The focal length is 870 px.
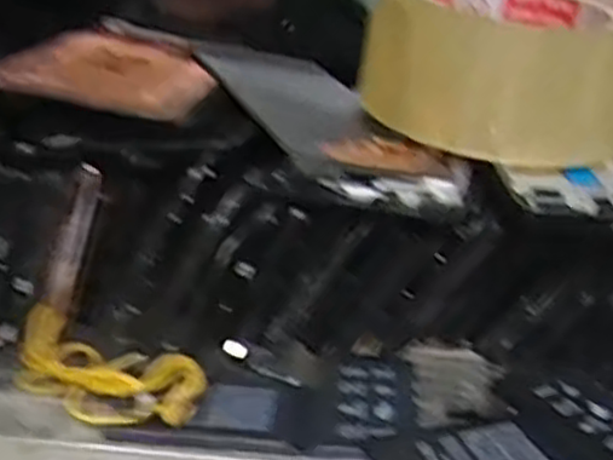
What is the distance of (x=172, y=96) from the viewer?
33.8cm

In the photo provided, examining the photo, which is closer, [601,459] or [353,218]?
[601,459]

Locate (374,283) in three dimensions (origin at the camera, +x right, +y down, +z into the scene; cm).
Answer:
(2.5, 2.0, 32.1)

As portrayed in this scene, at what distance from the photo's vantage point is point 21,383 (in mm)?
313

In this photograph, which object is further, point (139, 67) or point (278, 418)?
point (139, 67)

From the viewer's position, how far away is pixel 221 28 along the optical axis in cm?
46.0

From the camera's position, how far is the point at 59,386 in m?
0.309

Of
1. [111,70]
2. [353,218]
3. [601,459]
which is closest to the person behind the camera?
[601,459]

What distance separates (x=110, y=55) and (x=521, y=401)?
0.221 m

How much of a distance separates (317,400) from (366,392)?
0.018m

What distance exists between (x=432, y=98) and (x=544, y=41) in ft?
0.148

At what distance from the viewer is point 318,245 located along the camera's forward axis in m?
0.319

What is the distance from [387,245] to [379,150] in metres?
0.042

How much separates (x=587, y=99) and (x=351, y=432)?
0.154 meters

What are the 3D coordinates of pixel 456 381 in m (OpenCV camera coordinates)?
(0.057, 0.058, 0.327)

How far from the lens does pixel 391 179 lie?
31.5 cm

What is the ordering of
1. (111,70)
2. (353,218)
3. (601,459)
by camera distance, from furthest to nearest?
1. (111,70)
2. (353,218)
3. (601,459)

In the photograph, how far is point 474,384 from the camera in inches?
12.84

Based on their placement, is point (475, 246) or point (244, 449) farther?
point (475, 246)

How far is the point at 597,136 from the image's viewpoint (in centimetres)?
33.5

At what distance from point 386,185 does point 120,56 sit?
0.454ft

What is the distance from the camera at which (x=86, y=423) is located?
290mm

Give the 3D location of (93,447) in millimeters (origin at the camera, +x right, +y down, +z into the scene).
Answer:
(-69, 71, 283)
